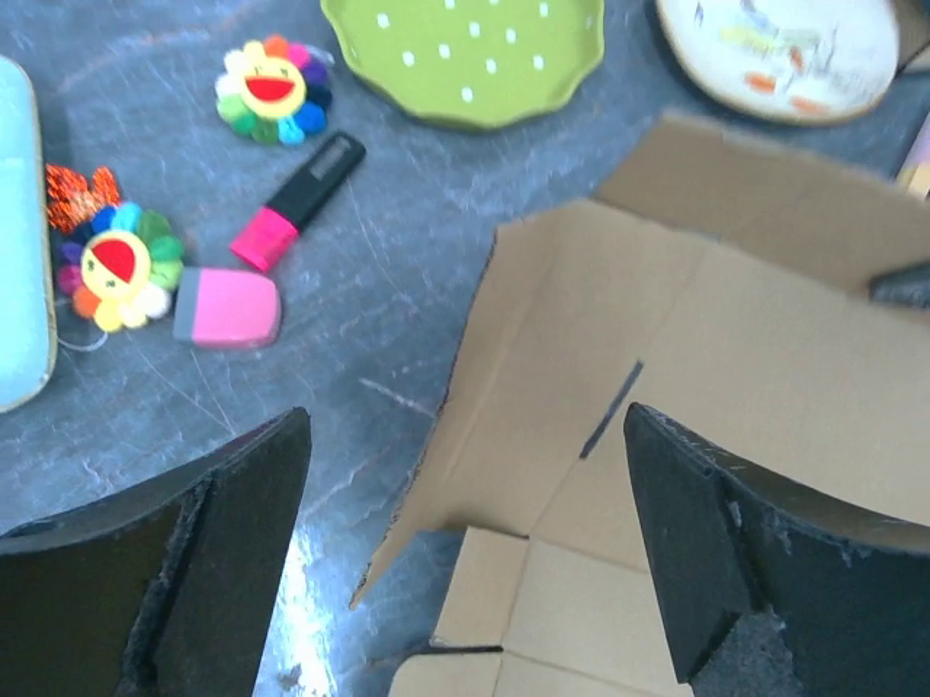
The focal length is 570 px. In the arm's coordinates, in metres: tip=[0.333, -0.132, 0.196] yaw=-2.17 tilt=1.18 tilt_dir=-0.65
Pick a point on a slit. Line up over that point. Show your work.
Slit: pixel (592, 442)
Where the gripper would land: (434, 470)
Offset right in the image ≈ 0.076 m
Offset up in the image ≈ 0.013 m
Image right, in the arm's axes = (cos(yaw), sin(yaw)) = (cos(-2.17), sin(-2.17)) = (-0.564, -0.826)
Image up, in the arm's axes = (-sin(yaw), cos(yaw)) = (0.826, -0.564)
Move = offset right · image right + offset up · image up = 0.076 · (-0.564, -0.826) + 0.013 · (0.826, -0.564) = (-0.032, -0.070) m
Goal = tip + move = (0.333, -0.132) + (-0.032, -0.070) = (0.301, -0.202) m
Length of the move = √((-0.032)² + (-0.070)²) = 0.077 m
Lined up before moving (within 0.02 m)? 0.077 ≥ 0.02, so no
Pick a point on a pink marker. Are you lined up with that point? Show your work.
Pink marker: pixel (276, 225)
Where the gripper would land: (434, 470)
Offset right in the image ≈ -0.093 m
Offset up in the image ≈ 0.142 m
Image right, in the arm's axes = (cos(yaw), sin(yaw)) = (cos(-2.17), sin(-2.17)) = (-0.564, -0.826)
Image up, in the arm's axes = (-sin(yaw), cos(yaw)) = (0.826, -0.564)
Move = offset right · image right + offset up · image up = -0.093 · (-0.564, -0.826) + 0.142 · (0.826, -0.564) = (0.170, -0.003) m
Goal = tip + move = (0.333, -0.132) + (0.170, -0.003) = (0.503, -0.135) m
Length of the move = √(0.170² + (-0.003)²) = 0.170 m
Lined up (within 0.02 m)? 0.170 ≥ 0.02, so no
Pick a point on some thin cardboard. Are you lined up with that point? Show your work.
Thin cardboard: pixel (737, 327)
Where the gripper would land: (434, 470)
Offset right in the image ≈ 0.121 m
Offset up in the image ≈ 0.053 m
Image right, in the arm's axes = (cos(yaw), sin(yaw)) = (cos(-2.17), sin(-2.17)) = (-0.564, -0.826)
Image up, in the arm's axes = (-sin(yaw), cos(yaw)) = (0.826, -0.564)
Move = offset right · image right + offset up · image up = 0.121 · (-0.564, -0.826) + 0.053 · (0.826, -0.564) = (-0.024, -0.130) m
Goal = tip + move = (0.333, -0.132) + (-0.024, -0.130) = (0.309, -0.262) m
Length of the move = √((-0.024)² + (-0.130)²) = 0.132 m
Lined up (within 0.02 m)? 0.132 ≥ 0.02, so no
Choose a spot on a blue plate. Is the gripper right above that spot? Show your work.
Blue plate: pixel (26, 301)
Where the gripper would land: (434, 470)
Offset right in the image ≈ -0.216 m
Offset up in the image ≈ 0.086 m
Image right, in the arm's axes = (cos(yaw), sin(yaw)) = (cos(-2.17), sin(-2.17)) = (-0.564, -0.826)
Image up, in the arm's axes = (-sin(yaw), cos(yaw)) = (0.826, -0.564)
Move = offset right · image right + offset up · image up = -0.216 · (-0.564, -0.826) + 0.086 · (0.826, -0.564) = (0.193, 0.130) m
Goal = tip + move = (0.333, -0.132) + (0.193, 0.130) = (0.526, -0.002) m
Length of the move = √(0.193² + 0.130²) = 0.233 m
Lined up (within 0.02 m)? 0.233 ≥ 0.02, so no
